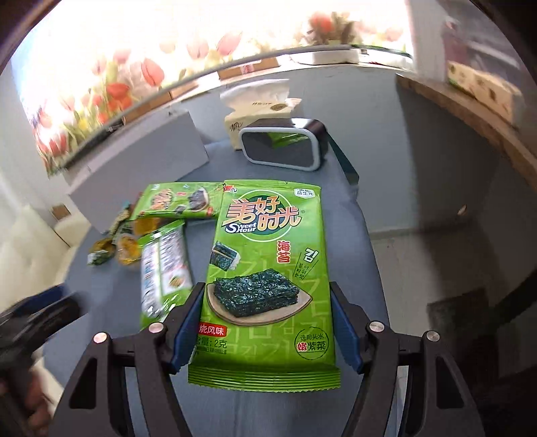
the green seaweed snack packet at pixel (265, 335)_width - 68 millimetres
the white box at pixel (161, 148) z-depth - 330 millimetres
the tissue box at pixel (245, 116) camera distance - 337 millimetres
